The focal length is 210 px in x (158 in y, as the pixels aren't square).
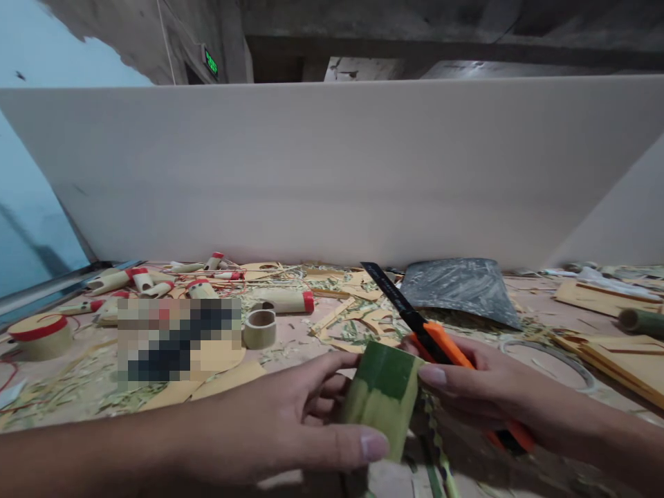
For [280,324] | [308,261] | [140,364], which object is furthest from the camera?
[308,261]

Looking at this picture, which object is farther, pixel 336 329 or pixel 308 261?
pixel 308 261

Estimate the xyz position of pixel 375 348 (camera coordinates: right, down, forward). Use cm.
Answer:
(3.7, 11.4, 19.1)

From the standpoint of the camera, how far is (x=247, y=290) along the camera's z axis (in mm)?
442

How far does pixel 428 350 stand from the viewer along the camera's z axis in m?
0.204

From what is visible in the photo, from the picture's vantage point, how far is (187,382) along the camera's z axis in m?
0.222

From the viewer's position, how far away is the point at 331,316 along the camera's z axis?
360 millimetres

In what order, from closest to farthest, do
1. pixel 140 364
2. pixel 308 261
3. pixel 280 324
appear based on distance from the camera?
pixel 140 364 → pixel 280 324 → pixel 308 261

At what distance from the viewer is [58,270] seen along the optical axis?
54.5cm

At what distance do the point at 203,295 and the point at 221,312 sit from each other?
0.062m

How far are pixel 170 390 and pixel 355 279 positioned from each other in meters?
0.383

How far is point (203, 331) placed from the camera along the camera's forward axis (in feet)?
1.004

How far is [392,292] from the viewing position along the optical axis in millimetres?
220

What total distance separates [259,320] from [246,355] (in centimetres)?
6.0

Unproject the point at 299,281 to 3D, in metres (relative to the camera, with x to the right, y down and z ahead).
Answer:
(-0.077, 0.102, 0.490)

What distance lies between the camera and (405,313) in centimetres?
21.8

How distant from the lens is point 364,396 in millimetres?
162

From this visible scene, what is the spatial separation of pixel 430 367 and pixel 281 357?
18.7 centimetres

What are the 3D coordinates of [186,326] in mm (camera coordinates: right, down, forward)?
(-230, 163, 313)

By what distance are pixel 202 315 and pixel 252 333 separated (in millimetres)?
123

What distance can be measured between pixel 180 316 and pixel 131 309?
0.269ft
